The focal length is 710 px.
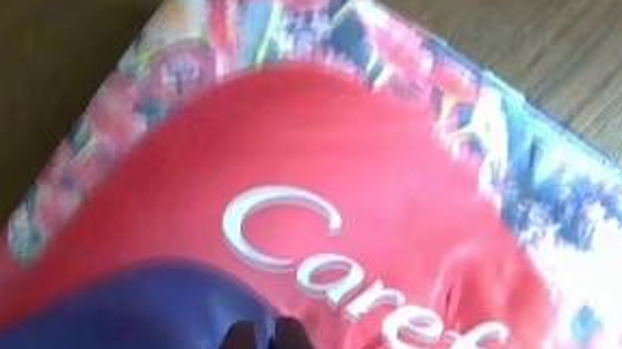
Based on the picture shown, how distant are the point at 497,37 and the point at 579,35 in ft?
0.086

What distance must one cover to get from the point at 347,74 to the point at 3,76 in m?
0.089

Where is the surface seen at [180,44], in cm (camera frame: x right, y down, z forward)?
(-2.3, -2.3, 12.2)

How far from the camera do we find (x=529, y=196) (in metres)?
0.132

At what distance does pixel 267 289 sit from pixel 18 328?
41mm

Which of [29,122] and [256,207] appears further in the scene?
[29,122]

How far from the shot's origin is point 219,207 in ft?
0.390

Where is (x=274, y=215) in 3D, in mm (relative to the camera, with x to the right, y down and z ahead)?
(-6, 7, 121)

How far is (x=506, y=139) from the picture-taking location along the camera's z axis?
132 millimetres

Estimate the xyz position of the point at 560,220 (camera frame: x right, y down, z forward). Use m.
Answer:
(0.046, 0.008, 0.134)

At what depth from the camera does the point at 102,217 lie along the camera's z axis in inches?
4.58

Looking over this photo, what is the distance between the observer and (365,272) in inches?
4.88

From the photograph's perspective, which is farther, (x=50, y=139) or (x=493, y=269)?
(x=50, y=139)

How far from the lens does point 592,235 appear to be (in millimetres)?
135

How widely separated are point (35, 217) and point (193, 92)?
34 mm

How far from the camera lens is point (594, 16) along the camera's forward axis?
0.674 ft

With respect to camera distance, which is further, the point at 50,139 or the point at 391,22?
the point at 50,139

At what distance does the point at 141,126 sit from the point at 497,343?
73mm

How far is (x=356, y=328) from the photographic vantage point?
0.404 feet

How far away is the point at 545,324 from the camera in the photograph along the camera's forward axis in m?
0.132
